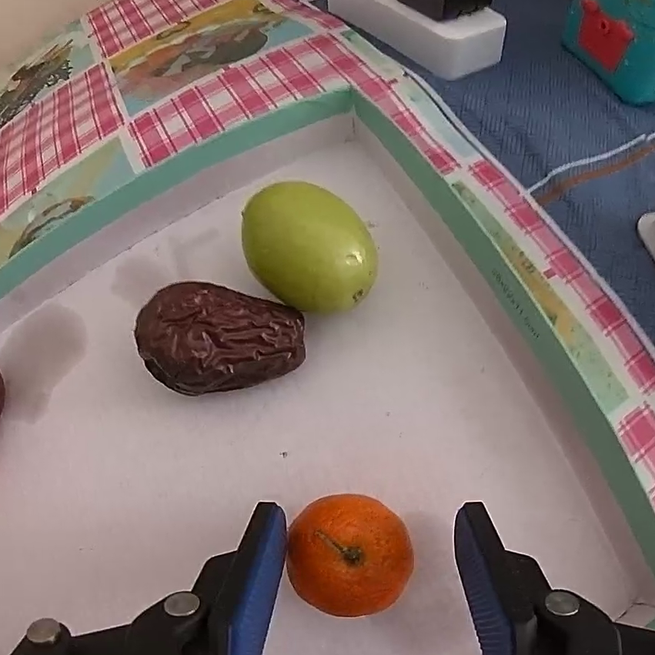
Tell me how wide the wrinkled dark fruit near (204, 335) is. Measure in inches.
I'd put it at 1.3 in.
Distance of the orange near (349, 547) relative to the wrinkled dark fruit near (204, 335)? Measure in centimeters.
Roughly 7.3 cm in a straight line.
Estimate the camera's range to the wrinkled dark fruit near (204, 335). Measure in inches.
About 5.3 in.
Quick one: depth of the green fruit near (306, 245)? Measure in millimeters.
It's 134 mm away.
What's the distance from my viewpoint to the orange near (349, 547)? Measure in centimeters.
That's 11.5 cm.
